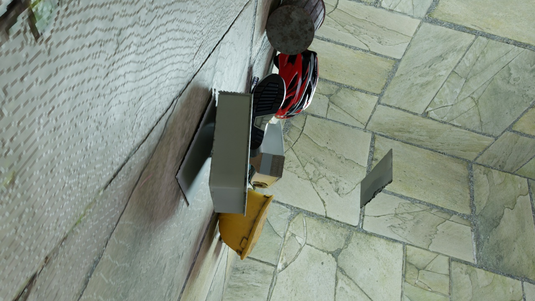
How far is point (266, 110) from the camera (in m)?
1.04
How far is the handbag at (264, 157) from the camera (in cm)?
122.2
